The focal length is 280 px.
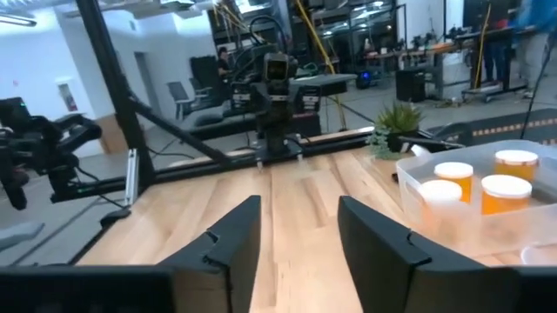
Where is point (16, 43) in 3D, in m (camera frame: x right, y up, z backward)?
(-3.729, 1.643, -3.986)

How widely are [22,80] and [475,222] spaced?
5.617m

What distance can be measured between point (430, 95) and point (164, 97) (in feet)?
14.659

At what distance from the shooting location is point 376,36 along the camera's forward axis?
4.466m

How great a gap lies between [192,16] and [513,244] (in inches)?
192.71

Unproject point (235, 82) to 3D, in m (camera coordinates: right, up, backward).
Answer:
(-0.083, 0.150, -0.549)

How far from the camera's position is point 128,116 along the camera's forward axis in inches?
27.42

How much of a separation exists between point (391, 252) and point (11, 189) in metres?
0.709

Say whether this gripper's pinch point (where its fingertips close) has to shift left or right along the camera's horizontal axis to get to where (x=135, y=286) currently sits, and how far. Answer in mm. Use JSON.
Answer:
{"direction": "left", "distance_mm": 28}

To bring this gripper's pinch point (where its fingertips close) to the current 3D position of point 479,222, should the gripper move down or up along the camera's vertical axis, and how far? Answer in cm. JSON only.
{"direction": "down", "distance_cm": 5.0}

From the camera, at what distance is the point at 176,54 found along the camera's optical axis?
455.0 centimetres

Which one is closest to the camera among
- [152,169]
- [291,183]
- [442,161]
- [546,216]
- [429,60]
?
[546,216]

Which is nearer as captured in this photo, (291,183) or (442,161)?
(442,161)

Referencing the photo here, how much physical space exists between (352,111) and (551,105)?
2.486 meters

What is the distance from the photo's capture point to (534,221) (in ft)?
0.997

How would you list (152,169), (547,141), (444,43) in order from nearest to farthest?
(152,169) → (547,141) → (444,43)

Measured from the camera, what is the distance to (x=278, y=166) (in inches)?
28.58

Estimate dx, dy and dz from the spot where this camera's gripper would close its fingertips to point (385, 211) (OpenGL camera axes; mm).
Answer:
(159, -65, -335)

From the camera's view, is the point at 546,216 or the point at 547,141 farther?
the point at 547,141

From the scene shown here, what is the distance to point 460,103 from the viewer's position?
162.49 inches

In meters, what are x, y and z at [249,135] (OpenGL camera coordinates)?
(-0.115, 0.094, -1.129)

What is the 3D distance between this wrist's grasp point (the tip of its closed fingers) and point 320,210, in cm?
38.5

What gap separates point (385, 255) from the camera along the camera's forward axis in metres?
0.070

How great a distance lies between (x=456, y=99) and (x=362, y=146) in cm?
437.3

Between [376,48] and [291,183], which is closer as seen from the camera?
[291,183]

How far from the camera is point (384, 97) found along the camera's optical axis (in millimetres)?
4869

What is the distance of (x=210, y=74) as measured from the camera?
4.242 meters
